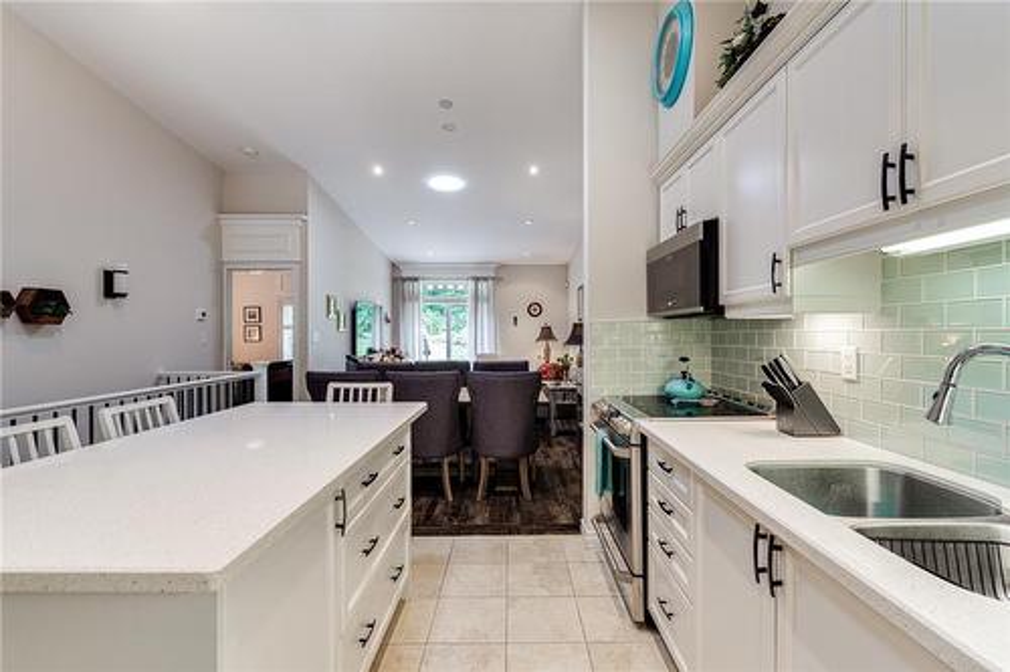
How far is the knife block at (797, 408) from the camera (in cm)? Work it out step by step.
Edge pixels: (763, 382), (840, 434)
Real span ≈ 33.5 cm
Span in the image = √((840 - 763)² + (434 - 382)²) = 93 px
Focal length ≈ 460 px
Distance from the camera = focal length × real span / span in the image = 460 × 33.5 / 93 = 165.7 cm
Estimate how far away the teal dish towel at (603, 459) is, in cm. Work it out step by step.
Edge pixels: (602, 429), (602, 497)
Real span ≈ 36.4 cm
Span in the image = 497 - 429 = 68 px
Distance from the camera = focal length × real span / span in the image = 460 × 36.4 / 68 = 246.2 cm
